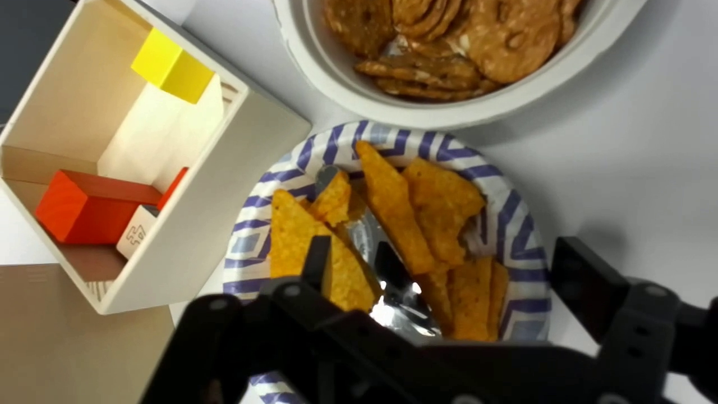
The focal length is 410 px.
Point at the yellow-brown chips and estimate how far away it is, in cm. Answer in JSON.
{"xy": [440, 202], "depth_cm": 17.1}
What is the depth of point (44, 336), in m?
0.191
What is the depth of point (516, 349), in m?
0.095
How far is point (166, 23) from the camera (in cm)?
21.8
